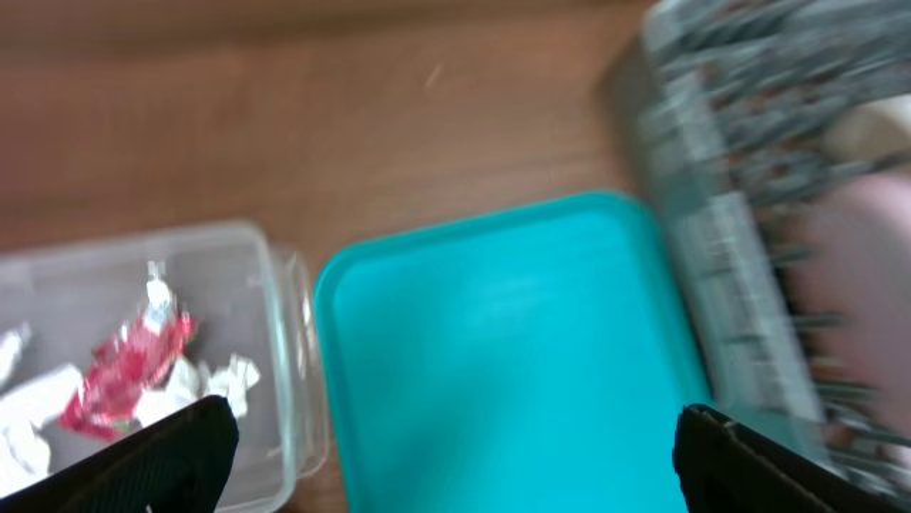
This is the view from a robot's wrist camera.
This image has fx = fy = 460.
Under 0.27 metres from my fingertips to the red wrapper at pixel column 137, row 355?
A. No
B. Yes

A.

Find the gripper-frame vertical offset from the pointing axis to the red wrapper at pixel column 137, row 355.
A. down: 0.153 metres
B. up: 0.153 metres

A.

